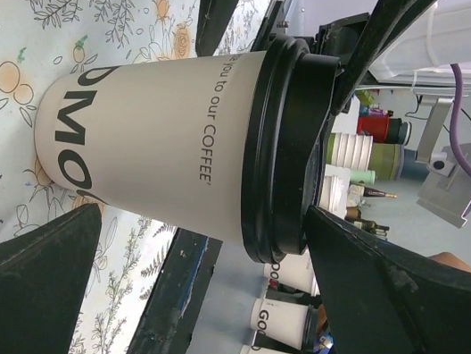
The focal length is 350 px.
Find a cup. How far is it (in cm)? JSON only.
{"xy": [288, 323], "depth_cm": 66.3}
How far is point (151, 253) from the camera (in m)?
0.272
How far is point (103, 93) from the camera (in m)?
0.139
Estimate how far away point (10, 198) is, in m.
0.150
